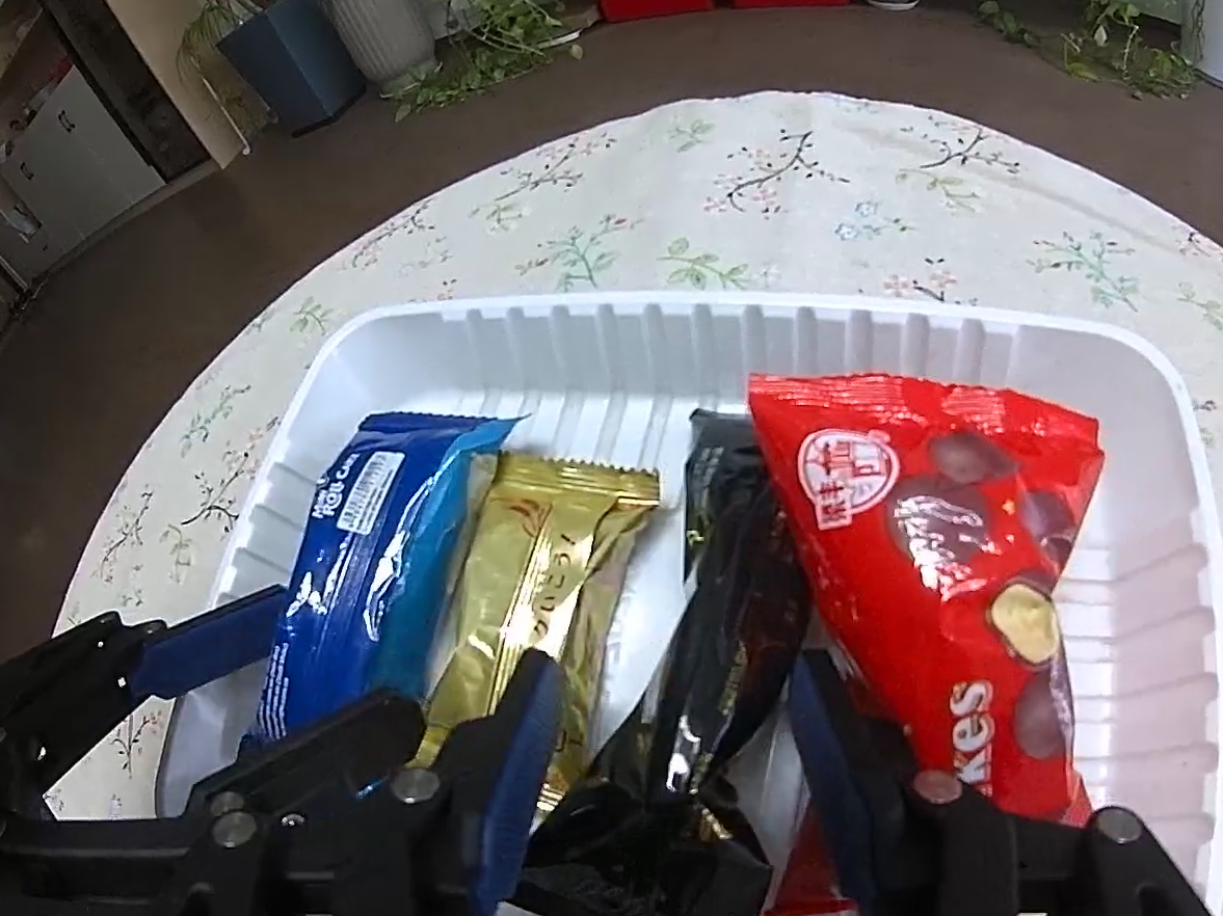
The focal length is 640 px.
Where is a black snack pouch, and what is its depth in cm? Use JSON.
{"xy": [649, 856], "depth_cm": 9.9}
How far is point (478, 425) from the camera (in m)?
0.166
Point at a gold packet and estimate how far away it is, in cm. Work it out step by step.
Position in the image: (557, 528)
Edge pixels: (455, 603), (604, 644)
Apparent size = sqrt((604 - 455)**2 + (644 - 603)**2) = 155 px
Actual size ~ 3.9 cm
Depth = focal length * actual size / apparent size = 640 * 3.9 / 155 = 16.1 cm
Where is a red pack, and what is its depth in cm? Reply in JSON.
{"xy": [932, 504], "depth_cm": 10.0}
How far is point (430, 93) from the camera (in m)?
1.492
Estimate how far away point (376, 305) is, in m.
0.252
